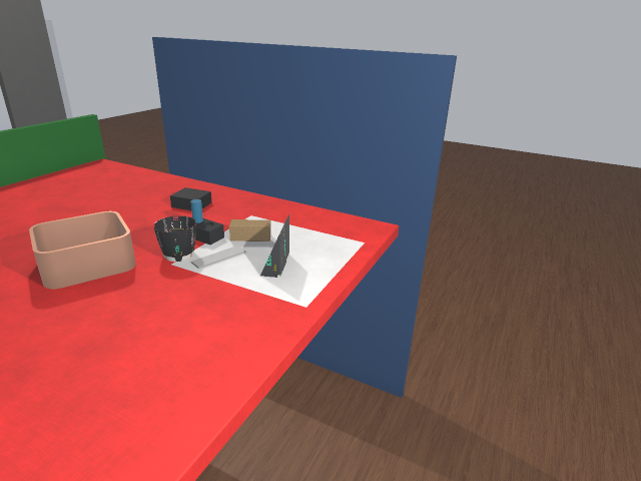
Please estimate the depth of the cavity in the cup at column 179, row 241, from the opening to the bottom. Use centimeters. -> 6
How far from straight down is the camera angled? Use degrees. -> 63
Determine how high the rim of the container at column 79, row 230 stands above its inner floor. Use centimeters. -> 6
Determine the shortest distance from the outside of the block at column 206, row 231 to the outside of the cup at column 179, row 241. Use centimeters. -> 3
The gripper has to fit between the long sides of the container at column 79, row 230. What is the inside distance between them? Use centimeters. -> 12
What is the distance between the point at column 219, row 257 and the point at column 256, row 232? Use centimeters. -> 10
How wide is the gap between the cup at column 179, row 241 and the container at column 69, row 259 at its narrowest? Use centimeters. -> 4
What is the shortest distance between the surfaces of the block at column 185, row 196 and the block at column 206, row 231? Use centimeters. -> 9
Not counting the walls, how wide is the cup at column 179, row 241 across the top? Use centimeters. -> 7
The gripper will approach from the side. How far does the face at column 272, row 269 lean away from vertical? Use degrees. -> 0
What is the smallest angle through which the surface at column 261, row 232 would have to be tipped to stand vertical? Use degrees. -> 0
